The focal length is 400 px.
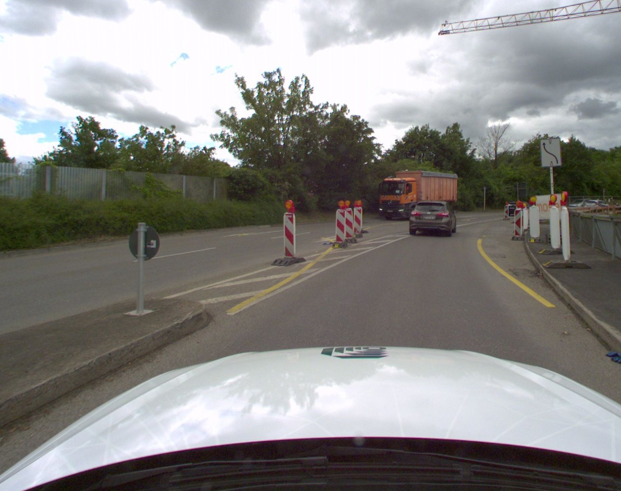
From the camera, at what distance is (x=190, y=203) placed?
18576mm

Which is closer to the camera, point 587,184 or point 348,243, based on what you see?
point 348,243

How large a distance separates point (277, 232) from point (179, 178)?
18.9 feet

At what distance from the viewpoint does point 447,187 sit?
109 ft

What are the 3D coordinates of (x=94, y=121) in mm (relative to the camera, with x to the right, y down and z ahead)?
(-22989, -13288, 43786)

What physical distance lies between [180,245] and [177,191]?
677 centimetres

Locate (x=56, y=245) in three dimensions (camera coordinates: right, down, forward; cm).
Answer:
(-765, -8, 1293)

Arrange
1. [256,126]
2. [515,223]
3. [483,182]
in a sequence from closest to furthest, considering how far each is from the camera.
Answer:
[515,223] < [256,126] < [483,182]

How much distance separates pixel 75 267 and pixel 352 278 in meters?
6.27

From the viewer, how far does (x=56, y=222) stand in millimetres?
13373

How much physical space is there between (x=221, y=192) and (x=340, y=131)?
33.9 ft

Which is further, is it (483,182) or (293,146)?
(483,182)

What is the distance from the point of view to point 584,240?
40.6 feet

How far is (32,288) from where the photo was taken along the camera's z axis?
7.35 m

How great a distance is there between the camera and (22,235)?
12.4m

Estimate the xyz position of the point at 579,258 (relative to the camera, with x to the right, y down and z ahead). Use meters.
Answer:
(5.97, 0.31, 8.34)

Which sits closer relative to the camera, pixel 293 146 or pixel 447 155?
pixel 293 146

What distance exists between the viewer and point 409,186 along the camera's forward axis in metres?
29.5

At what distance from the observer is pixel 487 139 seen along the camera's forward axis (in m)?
54.9

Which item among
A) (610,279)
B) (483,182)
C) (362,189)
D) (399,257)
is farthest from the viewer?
(483,182)

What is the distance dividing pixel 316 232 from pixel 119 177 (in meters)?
8.42

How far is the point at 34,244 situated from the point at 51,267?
3972 millimetres

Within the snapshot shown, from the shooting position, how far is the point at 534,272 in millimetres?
7722
